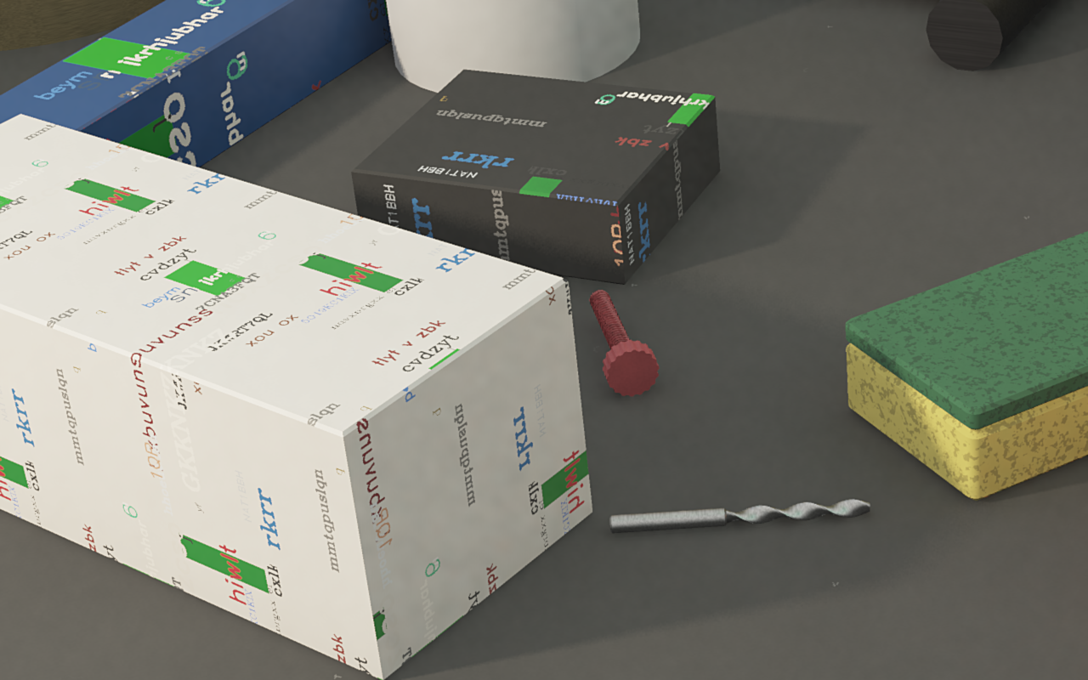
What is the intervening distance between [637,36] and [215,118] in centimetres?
15.3

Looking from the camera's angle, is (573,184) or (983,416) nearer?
(983,416)

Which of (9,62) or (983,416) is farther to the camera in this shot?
(9,62)

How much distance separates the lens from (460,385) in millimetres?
558

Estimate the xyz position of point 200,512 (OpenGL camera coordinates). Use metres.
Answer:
(-0.081, -0.041, -0.580)

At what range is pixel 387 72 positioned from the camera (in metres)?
0.863

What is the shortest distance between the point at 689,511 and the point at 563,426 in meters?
0.039

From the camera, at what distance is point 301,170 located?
80.2 cm

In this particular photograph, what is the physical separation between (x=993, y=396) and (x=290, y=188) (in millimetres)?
282

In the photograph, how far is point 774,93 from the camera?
81.7 centimetres

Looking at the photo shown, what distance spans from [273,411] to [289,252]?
0.239 ft

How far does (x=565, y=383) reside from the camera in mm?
590

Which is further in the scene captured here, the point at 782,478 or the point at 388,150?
the point at 388,150

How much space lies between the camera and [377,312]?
0.574m

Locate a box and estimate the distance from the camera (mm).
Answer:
[545,171], 722 mm

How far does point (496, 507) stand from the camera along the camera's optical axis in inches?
22.88

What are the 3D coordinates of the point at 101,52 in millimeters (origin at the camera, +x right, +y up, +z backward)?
(-146, 95, -808)

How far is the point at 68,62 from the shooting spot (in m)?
0.804
